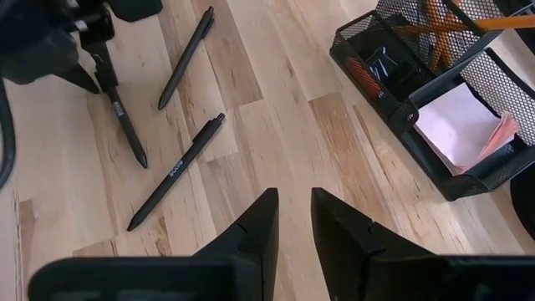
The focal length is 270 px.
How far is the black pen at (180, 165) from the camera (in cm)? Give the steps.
Actual span ≈ 14.4 cm
Edges: (128, 231), (222, 113)
Span in the image = √((222 − 128)² + (231 − 113)²) = 151 px
Distance from the camera = focal length × actual span ÷ span in the image = 270 × 14.4 ÷ 151 = 25.7 cm
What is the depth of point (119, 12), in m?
0.175
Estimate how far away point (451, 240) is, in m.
0.253
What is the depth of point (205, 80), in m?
0.302
